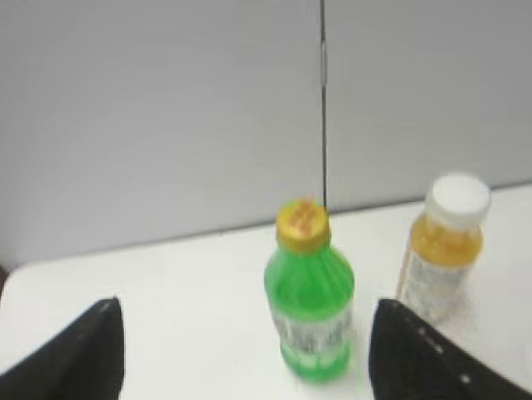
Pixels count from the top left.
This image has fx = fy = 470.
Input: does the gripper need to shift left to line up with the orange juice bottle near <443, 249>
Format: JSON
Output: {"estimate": false}
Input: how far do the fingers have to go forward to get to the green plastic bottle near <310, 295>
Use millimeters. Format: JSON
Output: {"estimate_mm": 168}
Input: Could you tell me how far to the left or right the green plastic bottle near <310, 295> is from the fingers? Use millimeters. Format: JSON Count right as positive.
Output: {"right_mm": 46}
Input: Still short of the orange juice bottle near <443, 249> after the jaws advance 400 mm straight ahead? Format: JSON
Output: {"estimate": false}
